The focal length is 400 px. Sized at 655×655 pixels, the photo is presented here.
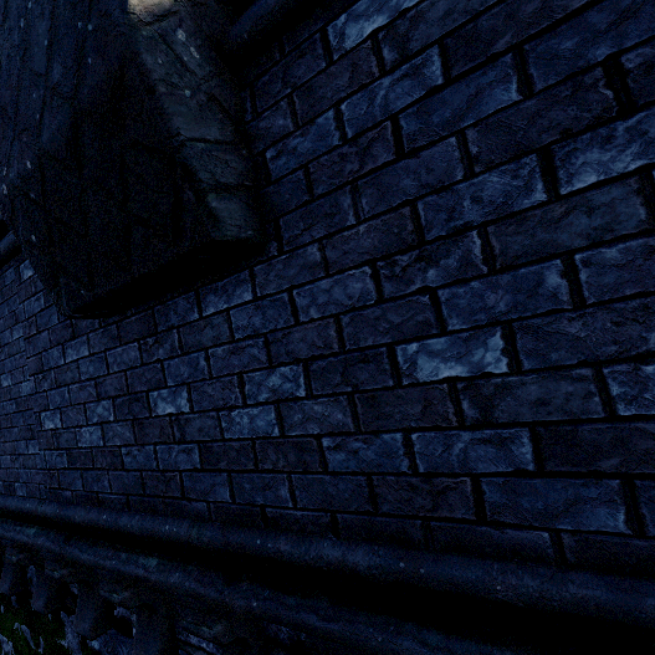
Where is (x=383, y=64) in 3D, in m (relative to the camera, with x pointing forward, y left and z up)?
(1.37, -0.19, 0.89)

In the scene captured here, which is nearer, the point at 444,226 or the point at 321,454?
the point at 444,226

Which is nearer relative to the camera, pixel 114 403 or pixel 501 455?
pixel 501 455

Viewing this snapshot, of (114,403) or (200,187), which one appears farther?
(114,403)

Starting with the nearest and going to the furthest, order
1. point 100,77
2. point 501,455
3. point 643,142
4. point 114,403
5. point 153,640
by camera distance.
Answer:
point 643,142
point 501,455
point 100,77
point 114,403
point 153,640

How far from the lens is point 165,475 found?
214cm

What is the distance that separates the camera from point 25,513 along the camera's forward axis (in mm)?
3180

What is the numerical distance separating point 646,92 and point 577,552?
120cm

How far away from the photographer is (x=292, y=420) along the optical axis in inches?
64.9

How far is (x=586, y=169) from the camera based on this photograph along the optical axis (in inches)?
43.0

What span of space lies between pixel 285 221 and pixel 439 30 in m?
0.80

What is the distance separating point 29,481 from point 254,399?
2.79 m

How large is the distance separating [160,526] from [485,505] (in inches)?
67.2

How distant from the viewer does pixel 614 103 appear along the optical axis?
3.47 ft

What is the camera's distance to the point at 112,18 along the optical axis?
4.35 feet

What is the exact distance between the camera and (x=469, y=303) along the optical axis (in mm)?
1261

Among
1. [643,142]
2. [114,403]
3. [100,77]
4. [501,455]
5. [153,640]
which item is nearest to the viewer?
[643,142]

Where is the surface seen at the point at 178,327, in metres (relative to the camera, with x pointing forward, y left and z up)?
(2.03, 0.78, 0.00)

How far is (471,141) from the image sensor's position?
1.24m

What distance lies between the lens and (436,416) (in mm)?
1329

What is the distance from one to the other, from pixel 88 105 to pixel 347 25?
1.00 meters

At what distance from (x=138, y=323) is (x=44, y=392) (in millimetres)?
1431

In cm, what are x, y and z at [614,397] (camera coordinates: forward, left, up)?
(108, -74, -18)
